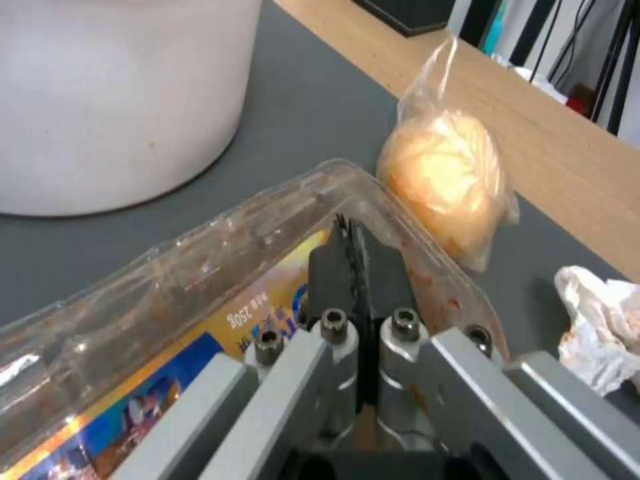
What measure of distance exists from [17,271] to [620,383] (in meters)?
0.287

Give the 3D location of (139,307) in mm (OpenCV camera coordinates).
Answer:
(-78, 22, 140)

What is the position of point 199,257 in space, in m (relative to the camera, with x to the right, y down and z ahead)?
(-0.058, 0.007, 0.157)

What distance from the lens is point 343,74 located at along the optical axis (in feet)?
1.048

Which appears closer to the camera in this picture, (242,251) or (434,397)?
(434,397)

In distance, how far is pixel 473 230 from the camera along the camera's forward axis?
0.181 m

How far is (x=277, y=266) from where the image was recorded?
0.159 m

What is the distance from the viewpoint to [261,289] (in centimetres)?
15.1

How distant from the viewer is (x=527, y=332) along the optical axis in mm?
182

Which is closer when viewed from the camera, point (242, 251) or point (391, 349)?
point (391, 349)

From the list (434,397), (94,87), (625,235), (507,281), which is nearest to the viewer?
(434,397)

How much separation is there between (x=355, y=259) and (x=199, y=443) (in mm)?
75

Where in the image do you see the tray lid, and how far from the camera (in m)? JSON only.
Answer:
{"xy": [200, 280], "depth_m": 0.149}

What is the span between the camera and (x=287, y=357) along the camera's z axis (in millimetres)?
78

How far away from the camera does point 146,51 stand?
0.130 m

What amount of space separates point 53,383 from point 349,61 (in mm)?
315

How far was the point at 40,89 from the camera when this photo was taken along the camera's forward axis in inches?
4.69

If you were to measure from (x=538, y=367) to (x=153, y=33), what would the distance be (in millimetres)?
153
